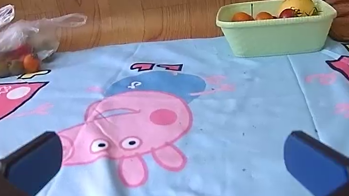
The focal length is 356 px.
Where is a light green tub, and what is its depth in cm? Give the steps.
Pixel: (275, 30)
Opposite edges: (221, 31), (332, 23)
Span in the image = √((332 - 221)² + (31 - 23)²) = 111 px
Actual span ≈ 15.4 cm
Depth = focal length × actual span / span in the image = 356 × 15.4 / 111 = 49.4 cm
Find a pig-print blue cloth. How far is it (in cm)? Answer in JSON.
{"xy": [240, 101], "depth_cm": 37.6}
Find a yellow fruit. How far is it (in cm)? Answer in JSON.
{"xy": [297, 3], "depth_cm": 53.7}
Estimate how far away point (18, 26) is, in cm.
58.6
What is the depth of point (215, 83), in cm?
42.7
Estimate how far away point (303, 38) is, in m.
0.462
